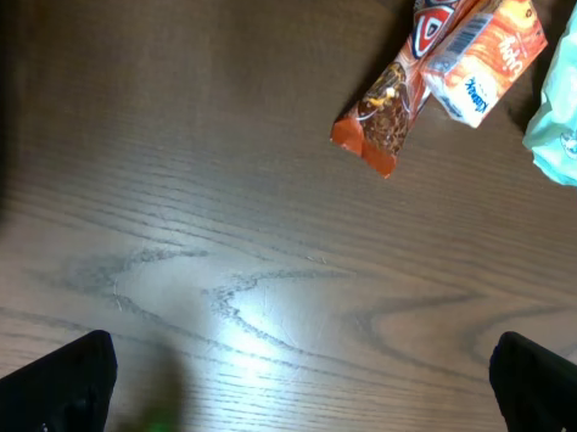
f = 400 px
Query: Would lining up on the orange pack at <486, 54> mean heading right?
Result: yes
Query: How far the fingers are from the orange packet at <369, 132>? Tell me briefly.
Result: About 18.4 centimeters straight-line.
Query: In the wrist camera's image, what's the vertical gap between the orange pack at <486, 54> and the gripper's pointing direction? Tell me briefly.
Result: About 5.5 centimeters up.
Query: The orange pack at <486, 54>: how far in front of the fingers, along the direction the hand points? Tell me briefly.
Result: The orange pack at <486, 54>: 18.1 centimeters.
